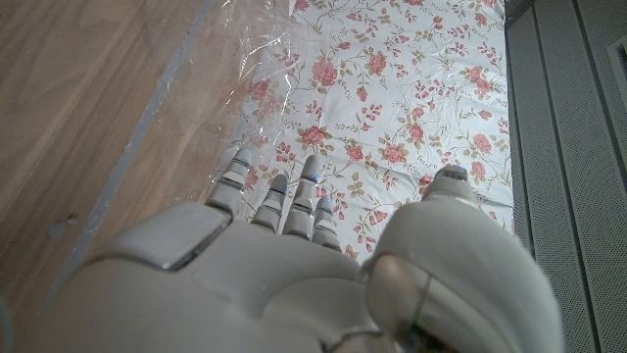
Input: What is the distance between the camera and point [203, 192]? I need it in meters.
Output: 0.47
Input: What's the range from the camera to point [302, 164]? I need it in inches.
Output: 24
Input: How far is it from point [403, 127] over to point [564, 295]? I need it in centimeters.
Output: 114
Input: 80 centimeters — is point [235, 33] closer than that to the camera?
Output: Yes.
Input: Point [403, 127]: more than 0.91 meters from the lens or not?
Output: No.
